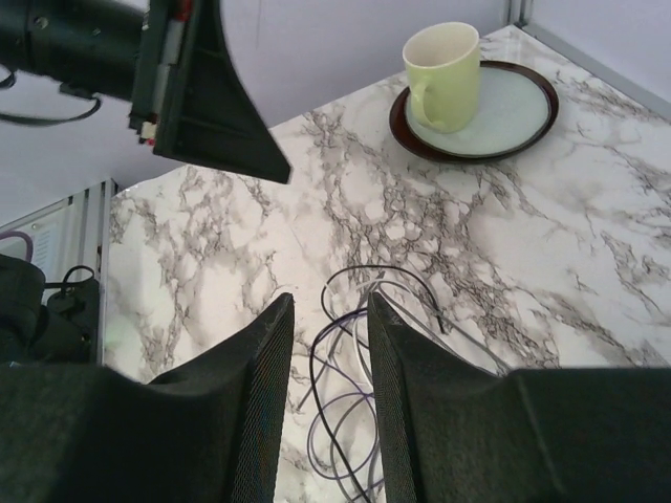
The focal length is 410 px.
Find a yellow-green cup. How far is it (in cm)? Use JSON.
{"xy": [451, 83], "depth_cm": 44.2}
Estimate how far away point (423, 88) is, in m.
0.435
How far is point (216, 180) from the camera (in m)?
0.605
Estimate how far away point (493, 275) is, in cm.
40.9
